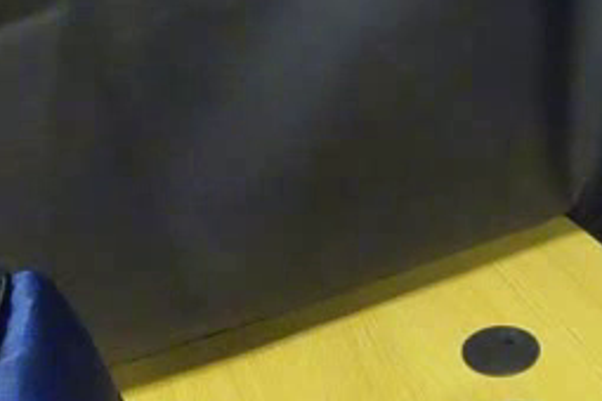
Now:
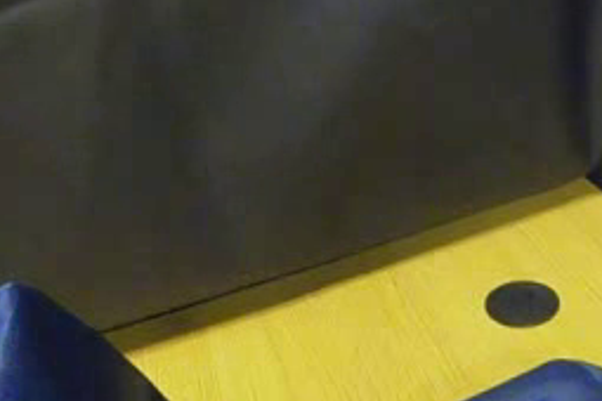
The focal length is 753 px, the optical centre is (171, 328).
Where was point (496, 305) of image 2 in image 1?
[472, 351]
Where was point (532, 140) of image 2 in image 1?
[510, 177]
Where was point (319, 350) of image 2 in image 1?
[287, 396]
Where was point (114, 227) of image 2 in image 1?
[72, 271]
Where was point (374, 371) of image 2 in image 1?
out of view
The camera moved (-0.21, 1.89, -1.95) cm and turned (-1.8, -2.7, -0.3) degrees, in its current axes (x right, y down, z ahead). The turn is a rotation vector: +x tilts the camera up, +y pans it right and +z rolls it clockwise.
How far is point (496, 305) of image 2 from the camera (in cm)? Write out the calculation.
Same point in image 1: (472, 351)
Lens distortion: too large to triangulate
Depth ≈ 47.4 cm
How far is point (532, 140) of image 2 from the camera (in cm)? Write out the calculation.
Same point in image 1: (510, 177)
Lens distortion: too large to triangulate
Depth ≈ 47.9 cm
